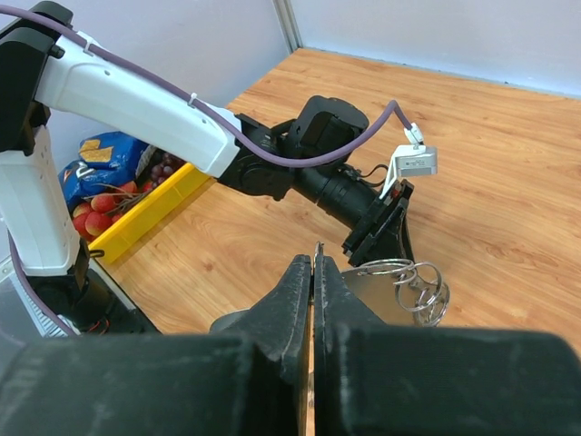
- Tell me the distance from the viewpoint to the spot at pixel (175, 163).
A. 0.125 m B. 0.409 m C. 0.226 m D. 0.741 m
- D
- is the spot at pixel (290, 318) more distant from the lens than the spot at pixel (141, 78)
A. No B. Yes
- A
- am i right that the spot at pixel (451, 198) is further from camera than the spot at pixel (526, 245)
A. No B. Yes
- B
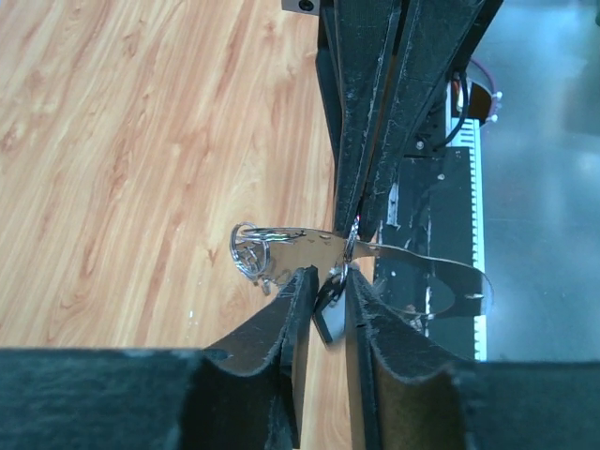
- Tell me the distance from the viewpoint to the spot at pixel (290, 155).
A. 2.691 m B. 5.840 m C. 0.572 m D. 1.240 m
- C
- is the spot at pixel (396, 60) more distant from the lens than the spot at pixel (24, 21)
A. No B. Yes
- A
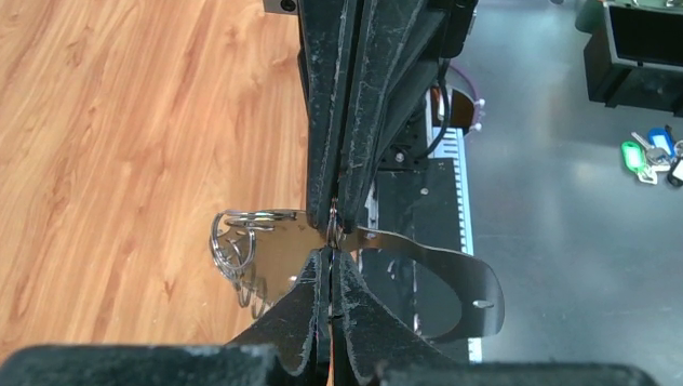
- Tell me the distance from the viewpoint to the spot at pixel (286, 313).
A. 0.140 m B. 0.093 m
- B
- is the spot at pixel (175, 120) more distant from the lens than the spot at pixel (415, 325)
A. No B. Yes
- B
